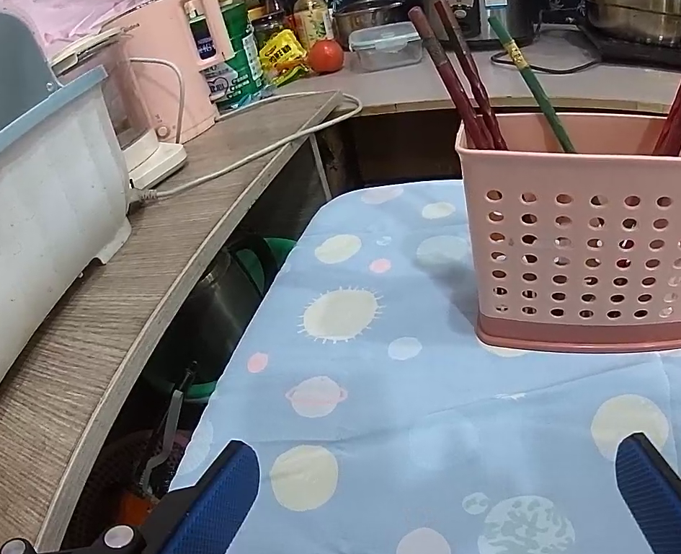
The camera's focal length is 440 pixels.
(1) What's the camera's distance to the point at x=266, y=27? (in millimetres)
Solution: 896
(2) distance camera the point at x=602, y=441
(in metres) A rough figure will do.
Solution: 0.21
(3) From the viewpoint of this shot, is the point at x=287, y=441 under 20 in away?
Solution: yes
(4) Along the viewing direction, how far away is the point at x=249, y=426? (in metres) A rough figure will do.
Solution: 0.30
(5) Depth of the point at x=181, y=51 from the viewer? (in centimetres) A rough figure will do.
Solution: 59
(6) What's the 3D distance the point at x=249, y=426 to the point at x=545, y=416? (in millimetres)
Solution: 200
